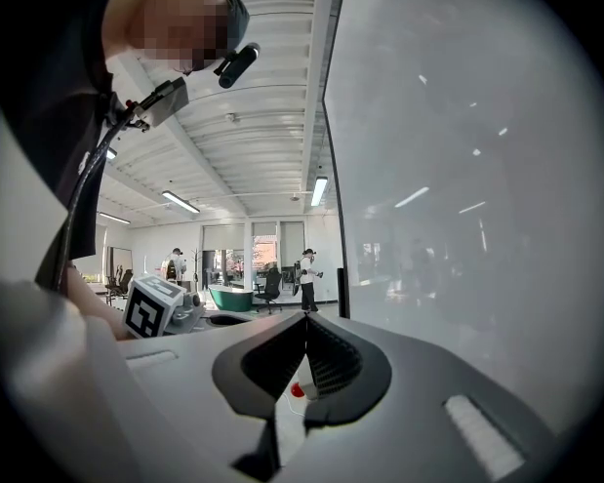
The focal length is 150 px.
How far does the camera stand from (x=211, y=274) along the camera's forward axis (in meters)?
3.422

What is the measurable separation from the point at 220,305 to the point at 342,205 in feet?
12.550

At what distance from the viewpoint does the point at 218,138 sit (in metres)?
1.623

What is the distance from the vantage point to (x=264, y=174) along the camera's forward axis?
256.1cm

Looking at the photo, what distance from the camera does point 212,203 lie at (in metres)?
3.210

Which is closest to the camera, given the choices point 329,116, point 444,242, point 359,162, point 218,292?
point 444,242

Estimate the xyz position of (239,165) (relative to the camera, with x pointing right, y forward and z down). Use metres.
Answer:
(-1.069, 2.257, -1.290)

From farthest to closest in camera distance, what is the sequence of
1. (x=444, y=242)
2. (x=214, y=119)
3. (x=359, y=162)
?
(x=214, y=119) > (x=359, y=162) > (x=444, y=242)

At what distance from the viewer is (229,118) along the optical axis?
1320 mm

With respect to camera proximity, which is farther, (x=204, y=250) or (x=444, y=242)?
(x=204, y=250)

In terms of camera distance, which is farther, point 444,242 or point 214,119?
point 214,119

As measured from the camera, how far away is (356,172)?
0.251m

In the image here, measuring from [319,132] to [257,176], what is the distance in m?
1.436

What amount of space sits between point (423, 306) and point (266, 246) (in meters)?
3.632

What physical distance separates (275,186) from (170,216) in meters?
2.959

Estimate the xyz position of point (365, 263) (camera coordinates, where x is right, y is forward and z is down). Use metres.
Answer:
(0.109, 0.242, 0.039)

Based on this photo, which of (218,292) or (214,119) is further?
(218,292)

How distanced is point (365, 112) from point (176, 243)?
4715 millimetres

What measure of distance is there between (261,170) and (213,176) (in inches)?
34.80

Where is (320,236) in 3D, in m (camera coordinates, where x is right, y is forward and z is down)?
(0.472, 3.744, -0.125)

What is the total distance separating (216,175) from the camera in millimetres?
2354

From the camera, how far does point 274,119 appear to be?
4.809ft

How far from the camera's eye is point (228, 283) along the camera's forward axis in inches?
136.21
